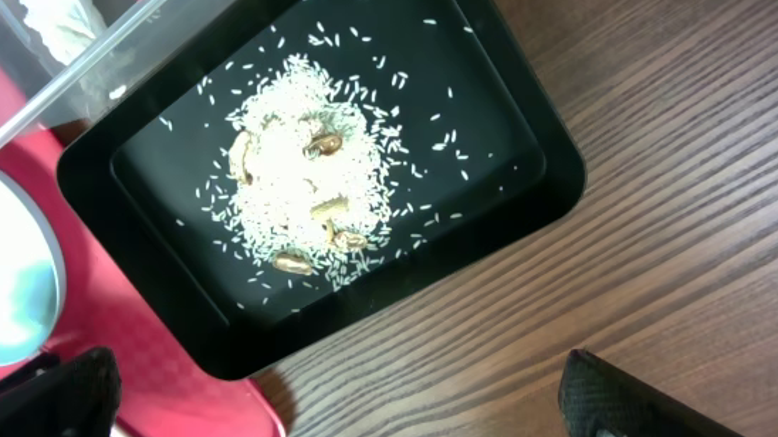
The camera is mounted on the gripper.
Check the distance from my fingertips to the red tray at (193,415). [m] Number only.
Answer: 0.337
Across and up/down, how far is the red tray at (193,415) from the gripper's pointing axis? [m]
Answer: 0.121 to the left / 0.245 down
